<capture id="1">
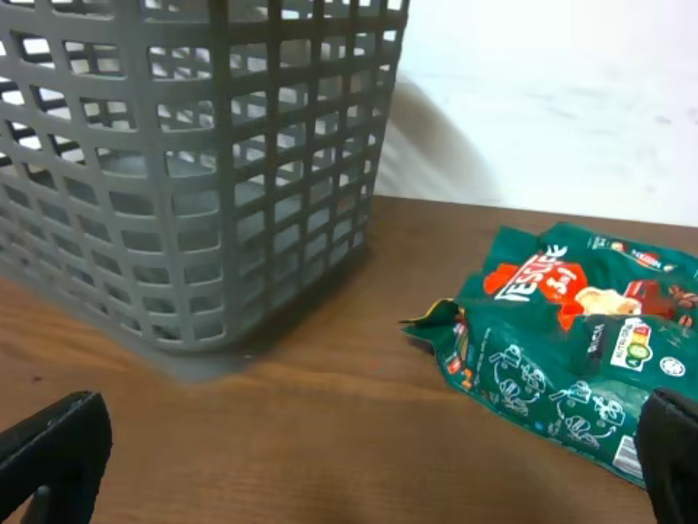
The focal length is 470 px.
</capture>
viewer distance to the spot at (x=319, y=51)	25.8 centimetres
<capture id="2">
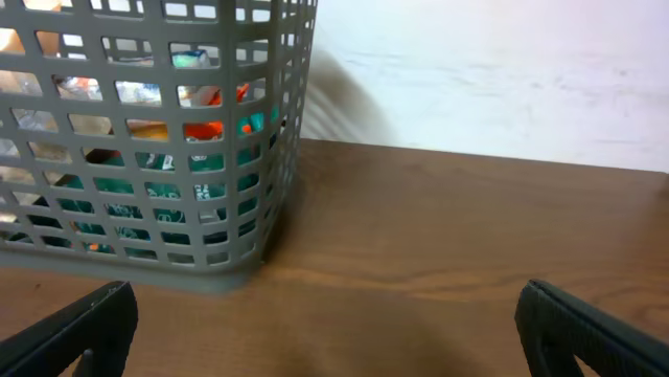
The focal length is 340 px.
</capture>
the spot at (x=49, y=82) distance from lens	18.6 centimetres
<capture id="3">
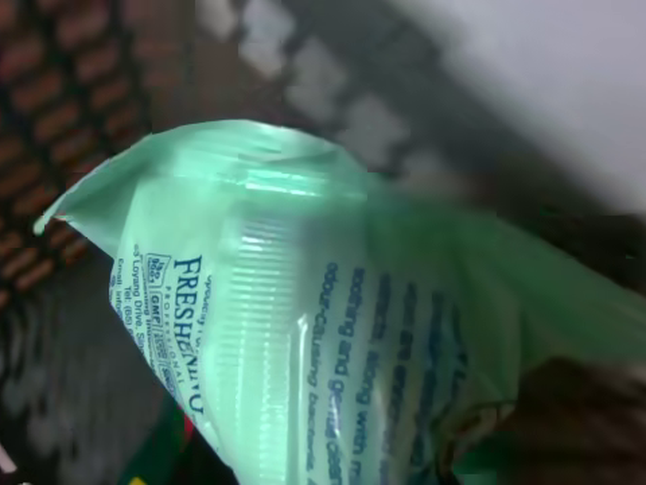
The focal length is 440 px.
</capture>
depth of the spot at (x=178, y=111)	27.2 centimetres
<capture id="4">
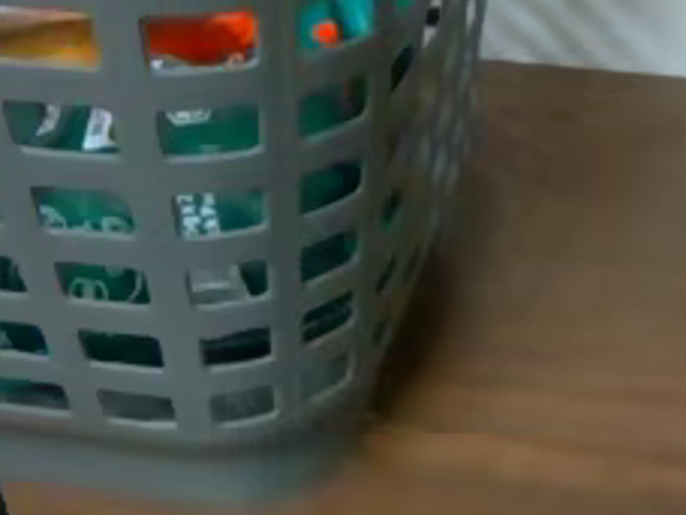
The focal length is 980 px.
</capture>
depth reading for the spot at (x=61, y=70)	22.5 centimetres
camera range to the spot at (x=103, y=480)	34.4 centimetres
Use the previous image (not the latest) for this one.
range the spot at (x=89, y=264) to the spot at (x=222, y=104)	16.6 centimetres
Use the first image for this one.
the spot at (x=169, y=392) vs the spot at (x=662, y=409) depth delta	24.5 centimetres
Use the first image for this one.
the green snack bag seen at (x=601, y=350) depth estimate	27.5 centimetres
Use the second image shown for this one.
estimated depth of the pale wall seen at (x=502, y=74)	54.7 centimetres
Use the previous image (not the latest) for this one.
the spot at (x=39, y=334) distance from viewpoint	31.4 centimetres
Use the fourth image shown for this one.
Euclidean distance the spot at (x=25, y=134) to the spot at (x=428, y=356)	18.4 centimetres
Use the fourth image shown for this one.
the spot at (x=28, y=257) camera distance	26.3 centimetres
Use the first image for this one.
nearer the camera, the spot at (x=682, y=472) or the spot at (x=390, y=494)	the spot at (x=682, y=472)
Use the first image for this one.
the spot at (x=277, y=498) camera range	26.4 centimetres
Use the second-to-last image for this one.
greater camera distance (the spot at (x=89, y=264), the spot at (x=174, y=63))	the spot at (x=89, y=264)
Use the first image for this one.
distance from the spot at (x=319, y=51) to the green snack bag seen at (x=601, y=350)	23.9 centimetres
